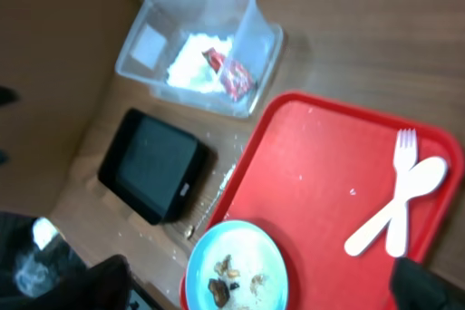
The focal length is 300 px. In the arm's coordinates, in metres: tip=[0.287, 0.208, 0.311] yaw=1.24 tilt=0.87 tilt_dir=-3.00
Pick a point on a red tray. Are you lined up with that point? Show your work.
Red tray: pixel (310, 186)
Spot straight below the gripper: (385, 263)
Offset right in the picture ≈ -0.093 m
Offset up in the picture ≈ 0.108 m
Picture right, in the arm's axes = (cos(yaw), sin(yaw)) = (cos(1.24), sin(1.24)) = (0.325, 0.946)
Picture up, in the arm's axes = (-sin(yaw), cos(yaw)) = (-0.946, 0.325)
Move = offset right × picture right + offset up × picture up = -0.093 × (0.325, 0.946) + 0.108 × (-0.946, 0.325) = (-0.132, -0.053) m
New position = tip + move = (0.287, 0.208) + (-0.132, -0.053) = (0.155, 0.155) m
Length of the move = √((-0.132)² + (-0.053)²) = 0.142 m
Lined up (within 0.02 m)? 0.142 ≥ 0.02, so no
